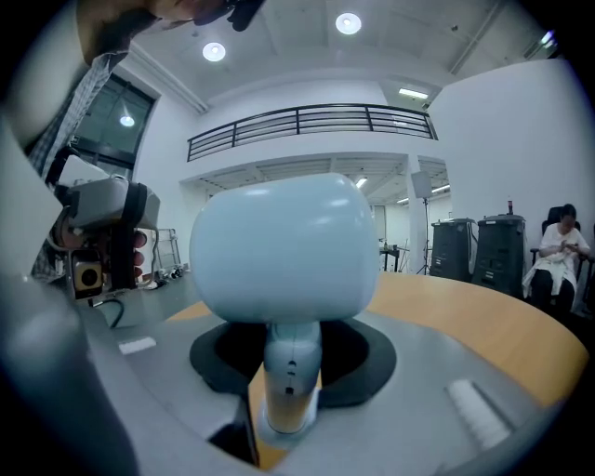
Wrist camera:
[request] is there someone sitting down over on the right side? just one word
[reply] yes
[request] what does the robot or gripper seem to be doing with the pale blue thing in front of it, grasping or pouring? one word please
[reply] grasping
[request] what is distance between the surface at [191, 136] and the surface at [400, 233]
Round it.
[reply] 26 ft.
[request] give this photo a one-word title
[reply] workshop
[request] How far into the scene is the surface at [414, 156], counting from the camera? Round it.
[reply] 6 ft.
